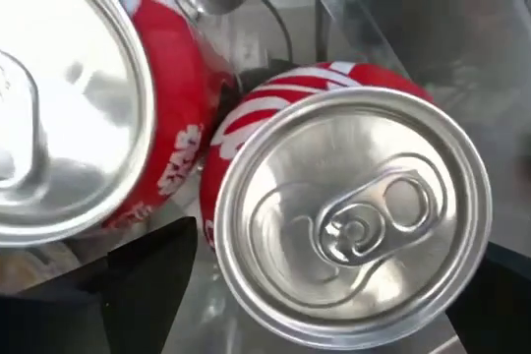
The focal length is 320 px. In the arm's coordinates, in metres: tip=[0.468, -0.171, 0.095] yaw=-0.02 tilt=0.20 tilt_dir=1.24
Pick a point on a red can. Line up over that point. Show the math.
Red can: at (349, 236)
Where the gripper would land: (309, 235)
Gap right in the picture ≈ 0.001 m
Gap up in the picture ≈ 0.015 m
Picture right, in the arm's axes = (cos(yaw), sin(yaw)) = (cos(-0.02), sin(-0.02)) = (1.000, -0.020)
Picture up, in the arm's axes = (-sin(yaw), cos(yaw)) = (0.020, 1.000)
Move = gap right × picture right + gap up × picture up = 0.001 × (1.000, -0.020) + 0.015 × (0.020, 1.000) = (0.001, 0.015) m
Target = tip + move = (0.468, -0.171) + (0.001, 0.015) = (0.469, -0.156) m
Distance to move = √(0.001² + 0.015²) = 0.015 m
Lined up to begin with (within 0.02 m)? 0.015 < 0.02, so yes
